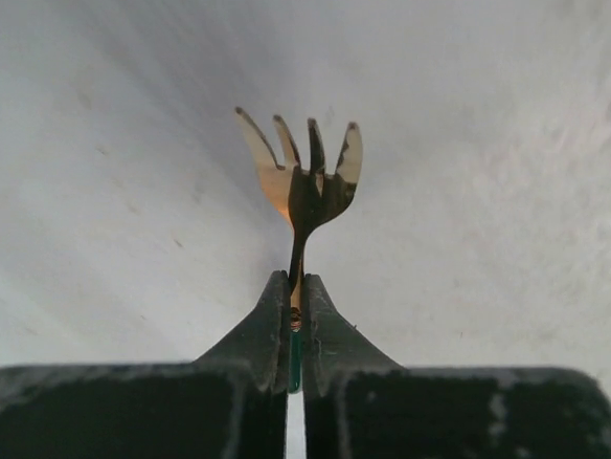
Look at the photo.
<question>Compute the depth of the spot at pixel (424, 342) in camera coordinates.</question>
<answer>185 mm from the camera.</answer>
<question>How far does the camera sit from the spot at pixel (110, 181)?</question>
<answer>Roughly 174 mm from the viewpoint.</answer>
<question>what is distance of the spot at pixel (403, 217) to the camera</question>
<answer>146 mm or so.</answer>
<question>Is the camera more than 200 mm away from the spot at pixel (135, 140)? Yes or no?</question>
<answer>No</answer>
